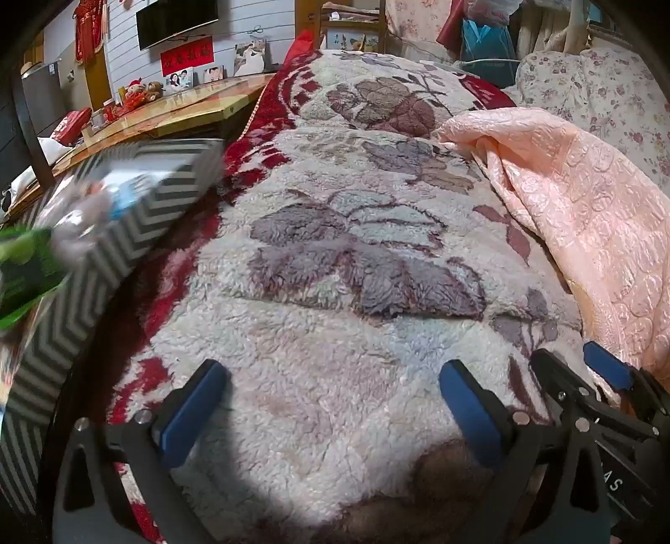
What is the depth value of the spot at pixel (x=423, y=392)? 9.9 cm
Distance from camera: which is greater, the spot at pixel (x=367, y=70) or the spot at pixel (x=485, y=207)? The spot at pixel (x=367, y=70)
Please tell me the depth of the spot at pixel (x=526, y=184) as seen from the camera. 19.9 cm
